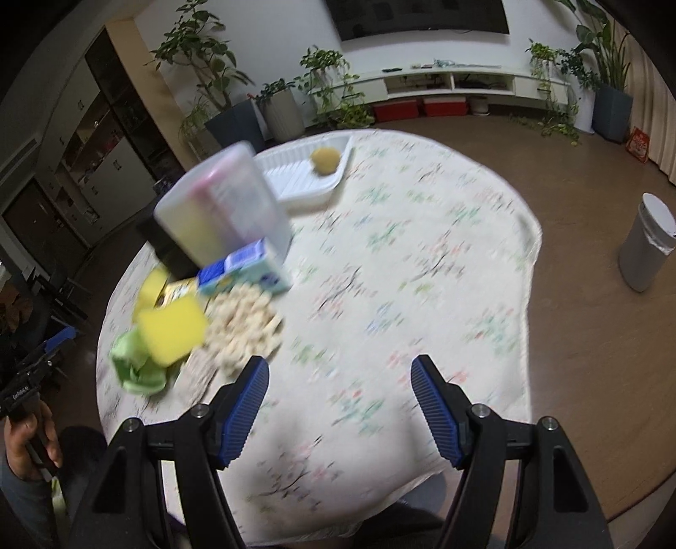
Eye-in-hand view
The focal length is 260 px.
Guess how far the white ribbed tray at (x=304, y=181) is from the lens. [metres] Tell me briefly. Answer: Maybe 0.37 m.
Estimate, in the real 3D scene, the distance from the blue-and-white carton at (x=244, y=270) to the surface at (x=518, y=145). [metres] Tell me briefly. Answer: About 1.66 m apart.
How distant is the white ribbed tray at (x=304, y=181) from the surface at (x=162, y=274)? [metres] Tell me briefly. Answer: I'd say 0.24 m.
